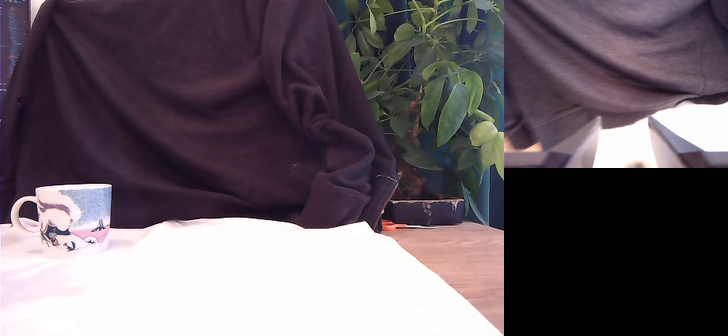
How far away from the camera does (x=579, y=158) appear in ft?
0.28

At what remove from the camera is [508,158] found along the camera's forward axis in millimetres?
56

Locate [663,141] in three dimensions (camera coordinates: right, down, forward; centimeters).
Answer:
(2.7, 3.4, 9.3)

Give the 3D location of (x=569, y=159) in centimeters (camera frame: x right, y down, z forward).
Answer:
(-2.2, 3.6, 7.6)

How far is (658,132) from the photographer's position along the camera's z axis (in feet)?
0.33

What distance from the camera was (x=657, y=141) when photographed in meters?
0.10

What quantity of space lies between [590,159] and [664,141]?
50 mm

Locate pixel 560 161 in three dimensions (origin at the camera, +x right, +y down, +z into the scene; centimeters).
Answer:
(-2.4, 3.3, 6.7)

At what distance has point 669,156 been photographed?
0.09 metres

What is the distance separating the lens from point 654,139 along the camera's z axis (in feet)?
0.37

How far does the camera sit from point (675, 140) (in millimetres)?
89

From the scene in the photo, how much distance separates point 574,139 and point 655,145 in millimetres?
55

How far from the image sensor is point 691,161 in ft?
0.21

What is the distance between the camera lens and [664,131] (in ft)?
0.33
